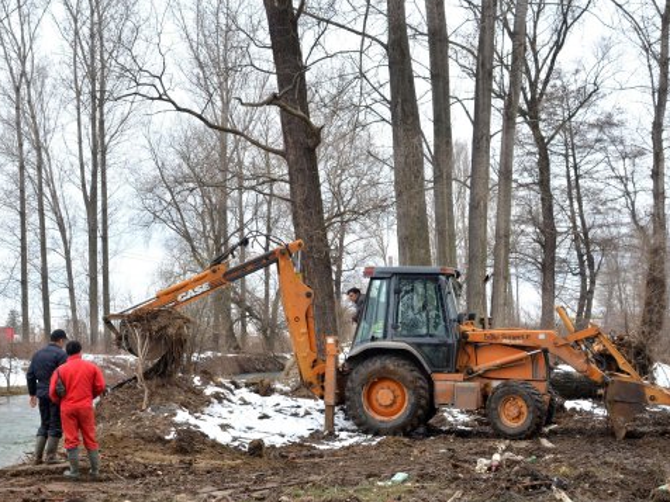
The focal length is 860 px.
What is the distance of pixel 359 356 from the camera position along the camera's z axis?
1230 centimetres

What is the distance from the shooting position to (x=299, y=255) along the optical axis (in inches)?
510

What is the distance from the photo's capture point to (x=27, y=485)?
26.9 feet

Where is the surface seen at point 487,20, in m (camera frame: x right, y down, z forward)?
(3.23, -4.89, 18.37)

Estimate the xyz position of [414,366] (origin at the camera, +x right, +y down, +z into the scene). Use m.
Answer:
(1.09, 1.59, 11.93)

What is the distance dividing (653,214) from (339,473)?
49.6 ft

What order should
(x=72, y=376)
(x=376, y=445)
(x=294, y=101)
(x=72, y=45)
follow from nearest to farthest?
(x=72, y=376) → (x=376, y=445) → (x=294, y=101) → (x=72, y=45)

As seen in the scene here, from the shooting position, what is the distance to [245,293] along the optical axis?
128ft

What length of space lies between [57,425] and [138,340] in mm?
3544

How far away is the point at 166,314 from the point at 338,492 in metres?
6.79

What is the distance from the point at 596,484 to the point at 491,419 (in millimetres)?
4055

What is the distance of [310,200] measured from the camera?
15.4 meters

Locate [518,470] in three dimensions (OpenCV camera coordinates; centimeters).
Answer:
(166, 198, 786)

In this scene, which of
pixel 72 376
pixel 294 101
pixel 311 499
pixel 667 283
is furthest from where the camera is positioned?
pixel 667 283

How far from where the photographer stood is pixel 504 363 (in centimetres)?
1182

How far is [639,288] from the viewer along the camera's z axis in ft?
84.9

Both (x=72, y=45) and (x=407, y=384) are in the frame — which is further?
(x=72, y=45)

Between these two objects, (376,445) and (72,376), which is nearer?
(72,376)

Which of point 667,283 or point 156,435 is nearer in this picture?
point 156,435

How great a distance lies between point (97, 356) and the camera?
2863 cm

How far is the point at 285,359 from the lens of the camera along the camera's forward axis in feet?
115

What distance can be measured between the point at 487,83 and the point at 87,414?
12.8 metres

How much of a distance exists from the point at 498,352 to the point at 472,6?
9.51 meters
